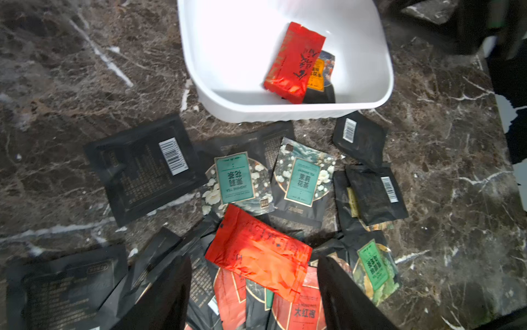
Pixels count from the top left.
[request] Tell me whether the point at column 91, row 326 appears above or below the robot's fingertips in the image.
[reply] Below.
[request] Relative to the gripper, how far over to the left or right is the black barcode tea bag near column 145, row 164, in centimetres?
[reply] Left 11.2 centimetres.
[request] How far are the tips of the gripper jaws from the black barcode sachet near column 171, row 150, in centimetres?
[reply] 14.8 centimetres.
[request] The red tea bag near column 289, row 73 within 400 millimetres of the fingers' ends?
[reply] Yes.
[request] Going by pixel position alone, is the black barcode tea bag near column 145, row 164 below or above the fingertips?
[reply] Above.
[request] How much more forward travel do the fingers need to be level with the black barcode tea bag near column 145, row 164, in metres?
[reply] 0.100 metres.
